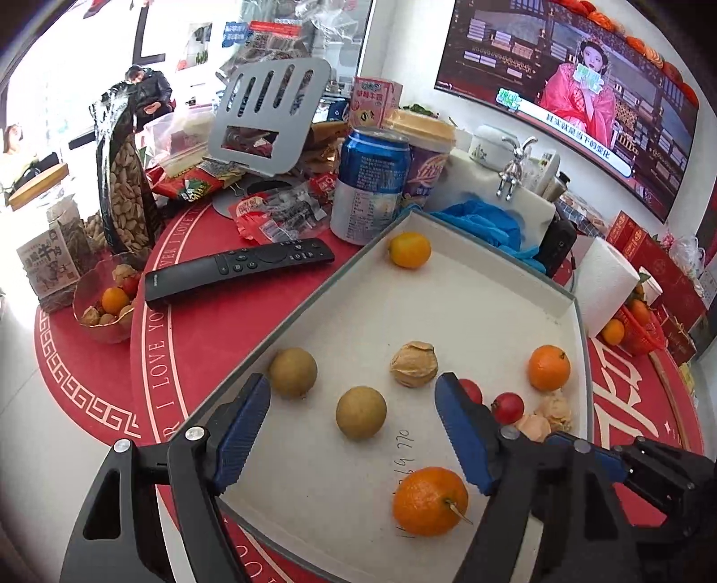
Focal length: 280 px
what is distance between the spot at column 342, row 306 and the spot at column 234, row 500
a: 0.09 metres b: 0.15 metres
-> b
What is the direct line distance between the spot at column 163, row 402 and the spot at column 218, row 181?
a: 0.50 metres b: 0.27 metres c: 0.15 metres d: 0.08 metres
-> b
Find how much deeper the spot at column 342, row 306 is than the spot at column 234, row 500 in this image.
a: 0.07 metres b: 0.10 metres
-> b
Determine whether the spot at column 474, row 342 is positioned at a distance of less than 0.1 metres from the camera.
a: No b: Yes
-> a
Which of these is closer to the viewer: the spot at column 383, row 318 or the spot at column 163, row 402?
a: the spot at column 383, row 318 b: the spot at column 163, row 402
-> b
